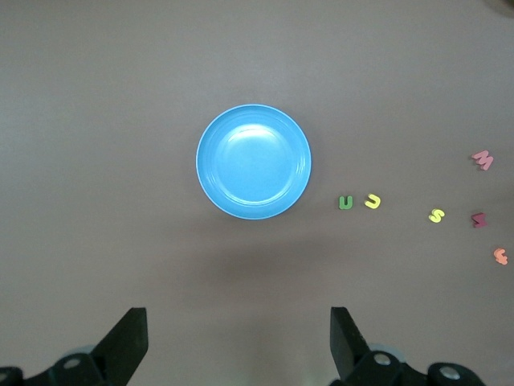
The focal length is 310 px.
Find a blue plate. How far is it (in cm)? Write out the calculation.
Position in the image: (254, 153)
Edges: (253, 104), (253, 219)
Size in the image = 219 − 104 = 115 px
Physical size ≈ 19.5 cm
Distance = focal length × physical size / size in the image = 310 × 19.5 / 115 = 52.6 cm
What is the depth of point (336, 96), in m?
0.54
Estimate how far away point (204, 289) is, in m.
0.60
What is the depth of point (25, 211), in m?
0.58
